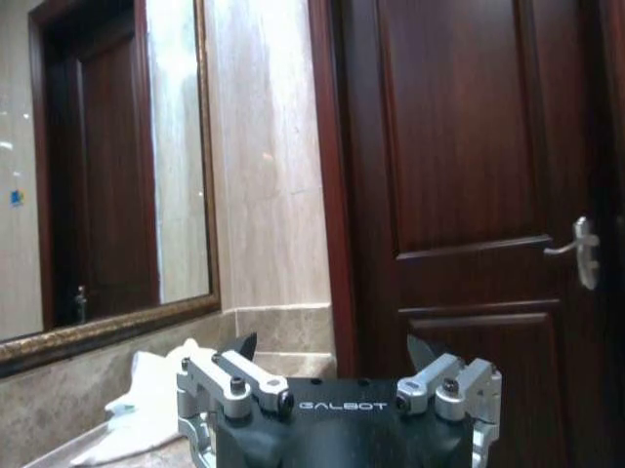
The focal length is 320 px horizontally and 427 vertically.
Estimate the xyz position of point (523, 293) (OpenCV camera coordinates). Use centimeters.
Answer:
(61.0, 12.5, 93.8)

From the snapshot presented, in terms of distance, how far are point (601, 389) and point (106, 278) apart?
1946 millimetres

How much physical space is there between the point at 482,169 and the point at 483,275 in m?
0.24

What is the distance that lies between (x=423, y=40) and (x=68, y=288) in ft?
5.95

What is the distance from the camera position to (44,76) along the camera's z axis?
5.318 ft

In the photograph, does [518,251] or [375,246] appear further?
[375,246]

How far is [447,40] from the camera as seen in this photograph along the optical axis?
1.02 meters

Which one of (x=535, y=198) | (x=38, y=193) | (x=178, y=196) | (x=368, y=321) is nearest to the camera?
(x=535, y=198)

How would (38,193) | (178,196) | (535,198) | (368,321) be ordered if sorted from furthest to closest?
(38,193)
(178,196)
(368,321)
(535,198)

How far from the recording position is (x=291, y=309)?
1087mm

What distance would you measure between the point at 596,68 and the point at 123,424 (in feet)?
4.28

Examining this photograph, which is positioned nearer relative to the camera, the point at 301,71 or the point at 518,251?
the point at 518,251

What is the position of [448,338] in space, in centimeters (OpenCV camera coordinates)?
(42.0, 24.2, 101.5)

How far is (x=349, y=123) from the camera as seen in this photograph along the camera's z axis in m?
1.13

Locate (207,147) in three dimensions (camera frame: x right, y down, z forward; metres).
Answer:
(-0.367, -0.228, 1.082)

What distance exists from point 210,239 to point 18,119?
1.43 meters

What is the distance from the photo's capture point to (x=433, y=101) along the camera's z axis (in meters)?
1.04

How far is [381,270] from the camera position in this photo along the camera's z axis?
109.6 cm

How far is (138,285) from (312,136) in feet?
3.24

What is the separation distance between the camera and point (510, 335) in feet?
3.12

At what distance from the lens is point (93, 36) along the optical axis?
5.339 feet

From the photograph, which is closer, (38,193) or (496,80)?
(496,80)

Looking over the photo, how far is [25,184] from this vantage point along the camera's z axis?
5.394ft
